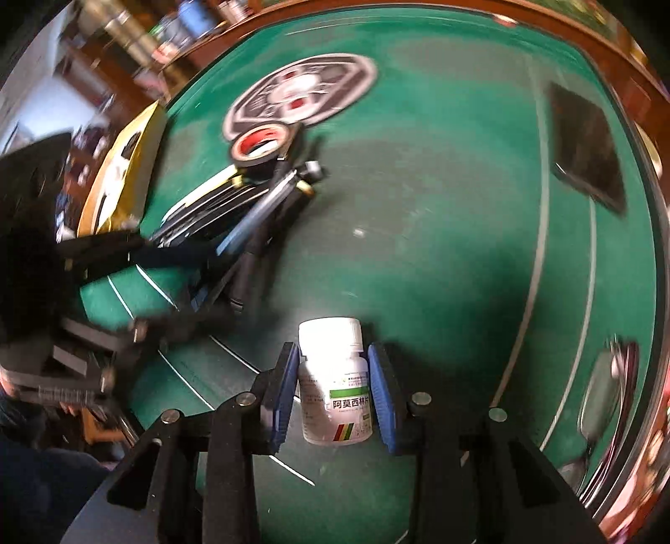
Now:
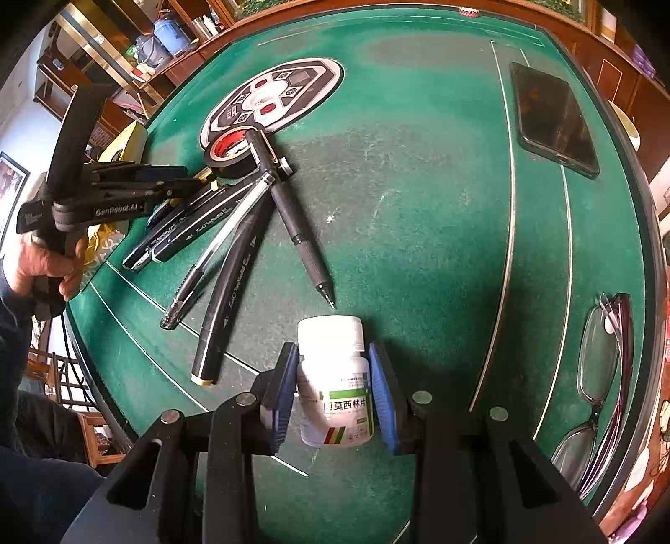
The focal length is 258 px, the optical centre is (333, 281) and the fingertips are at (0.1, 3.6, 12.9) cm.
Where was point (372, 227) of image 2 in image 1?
[399, 243]
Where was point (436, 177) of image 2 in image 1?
[466, 196]
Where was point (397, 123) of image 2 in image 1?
[430, 134]
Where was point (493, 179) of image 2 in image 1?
[523, 204]
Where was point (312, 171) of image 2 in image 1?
[340, 177]
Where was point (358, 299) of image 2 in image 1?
[380, 315]
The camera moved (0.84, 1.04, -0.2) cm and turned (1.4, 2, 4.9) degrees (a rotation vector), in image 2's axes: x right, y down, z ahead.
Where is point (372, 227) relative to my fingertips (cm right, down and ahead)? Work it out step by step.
Match in image 1: (399, 243)
Lens distortion: small
Without the rotation = (399, 243) rotated by (-1.4, -2, -4.9) degrees = (386, 245)
Shift in y = 245 − 227 = 18 px
Pixels from centre = 245 − 281 = -36 px
Depth = (focal length × move down − pixels from centre × move ahead) / shift = (258 × 1.04 − (-36) × (-0.2)) / 18 = (268.32 − 7.2) / 18 = 261.12 / 18 = 14.5 cm
Right of the camera = (x − centre x) × depth / focal length = (372 − 333) × 14.5 / 258 = 2.2 cm
Down from the camera = (y − centre y) × depth / focal length = (227 − 281) × 14.5 / 258 = -3.0 cm
From the fingertips = (right, down, depth) − fingertips = (2.2, -3.0, 14.5) − (0.1, 3.6, 12.9) = (2.1, -6.6, 1.6) cm
Would the fingertips close on that exact spot? no
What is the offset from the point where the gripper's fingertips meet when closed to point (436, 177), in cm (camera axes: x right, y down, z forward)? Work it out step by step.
Match in image 1: (466, 196)
Lens distortion: large, but it has little effect on this depth
Without the rotation = (466, 196) rotated by (-1.4, -2, -4.9) degrees = (447, 194)
Shift in y = 194 − 177 = 17 px
Pixels from centre = 194 − 281 = -87 px
Depth = (focal length × move down − pixels from centre × move ahead) / shift = (258 × 1.04 − (-87) × (-0.2)) / 17 = (268.32 − 17.4) / 17 = 250.92 / 17 = 14.8 cm
Right of the camera ≈ 6.6 cm
Down from the camera ≈ -6.8 cm
From the fingertips = (right, down, depth) − fingertips = (6.6, -6.8, 14.8) − (0.1, 3.6, 12.9) = (6.5, -10.4, 1.9) cm
Would the fingertips close on that exact spot? no
